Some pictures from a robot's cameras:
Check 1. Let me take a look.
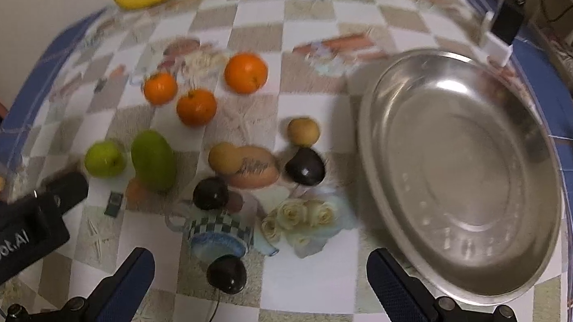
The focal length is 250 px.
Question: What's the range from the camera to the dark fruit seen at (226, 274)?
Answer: 15.4 centimetres.

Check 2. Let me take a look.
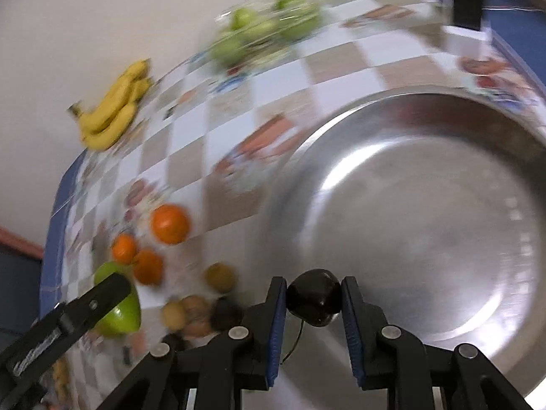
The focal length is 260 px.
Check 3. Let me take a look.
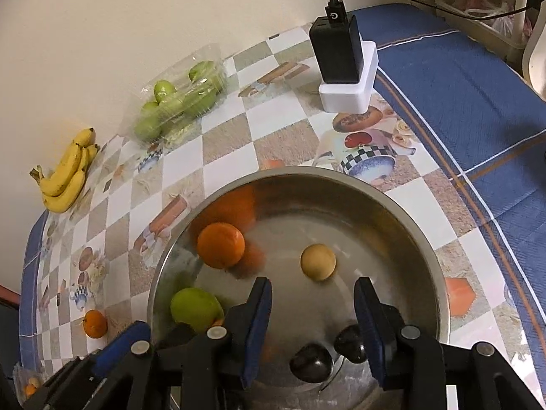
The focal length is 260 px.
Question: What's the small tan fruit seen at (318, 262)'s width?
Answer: 2.6 centimetres.

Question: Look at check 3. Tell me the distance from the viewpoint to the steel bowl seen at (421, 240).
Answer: 15.1 centimetres.

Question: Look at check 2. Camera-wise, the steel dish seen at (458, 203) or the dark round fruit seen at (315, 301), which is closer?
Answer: The dark round fruit.

